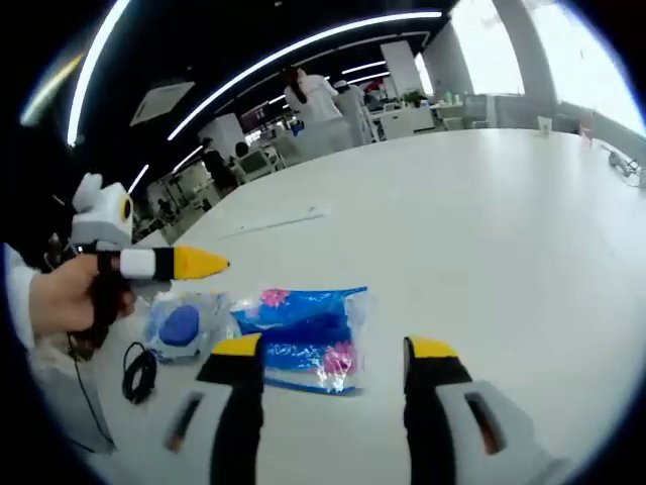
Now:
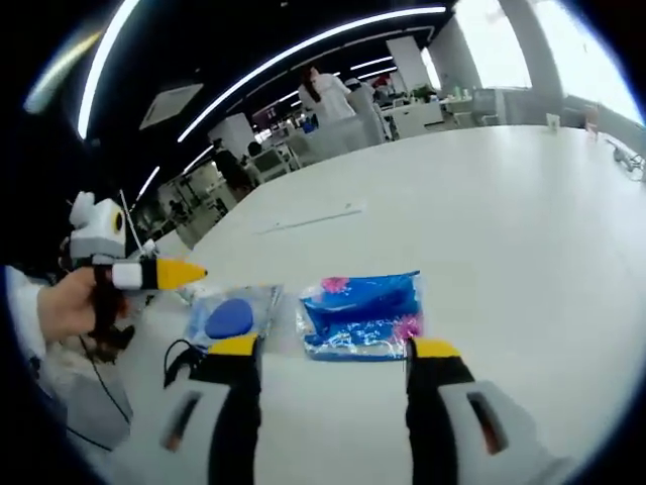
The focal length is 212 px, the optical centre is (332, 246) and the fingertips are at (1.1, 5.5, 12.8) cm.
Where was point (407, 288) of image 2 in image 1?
[337, 312]
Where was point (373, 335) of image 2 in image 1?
[303, 361]
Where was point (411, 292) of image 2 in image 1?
[342, 317]
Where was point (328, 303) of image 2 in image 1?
[261, 319]
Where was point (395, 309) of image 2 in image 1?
[328, 333]
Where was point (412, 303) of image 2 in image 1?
[345, 329]
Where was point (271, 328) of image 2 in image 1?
[209, 339]
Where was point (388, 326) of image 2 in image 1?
[319, 353]
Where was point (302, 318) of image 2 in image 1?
[233, 333]
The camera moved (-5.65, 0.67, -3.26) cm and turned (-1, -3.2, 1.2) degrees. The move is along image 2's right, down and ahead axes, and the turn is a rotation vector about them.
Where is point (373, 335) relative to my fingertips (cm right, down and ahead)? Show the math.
Match in image 1: (303, 361)
Lens distortion: too large to triangulate
Depth: about 20.0 cm
Right of the camera: about 4.3 cm
Down from the camera: about 9.2 cm
Offset = (right, down, depth) - fingertips = (4.3, 9.2, 20.0) - (1.1, 5.5, 12.8) = (3.2, 3.7, 7.2) cm
If I closed now, would that point be between the fingertips? no
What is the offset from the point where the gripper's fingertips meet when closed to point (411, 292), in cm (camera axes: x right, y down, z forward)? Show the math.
Match in image 1: (342, 317)
Lens distortion: too large to triangulate
Depth: about 18.9 cm
Right of the camera: about 7.5 cm
Down from the camera: about 4.4 cm
Offset = (right, down, depth) - fingertips = (7.5, 4.4, 18.9) - (1.1, 5.5, 12.8) = (6.4, -1.1, 6.1) cm
If I closed now, would that point be between the fingertips? no
